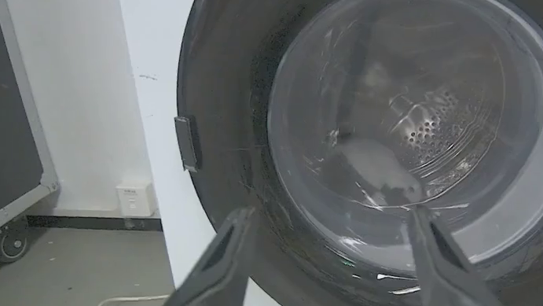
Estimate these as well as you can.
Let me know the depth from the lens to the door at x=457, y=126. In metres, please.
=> Roughly 0.437 metres from the viewpoint.
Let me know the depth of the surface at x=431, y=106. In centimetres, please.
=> About 43.8 centimetres from the camera.
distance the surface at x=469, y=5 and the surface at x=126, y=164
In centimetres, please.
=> Roughly 102.9 centimetres.
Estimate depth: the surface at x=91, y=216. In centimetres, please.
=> About 126.6 centimetres from the camera.
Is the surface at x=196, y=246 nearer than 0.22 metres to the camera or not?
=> No
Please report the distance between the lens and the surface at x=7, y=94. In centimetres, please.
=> About 107.7 centimetres.
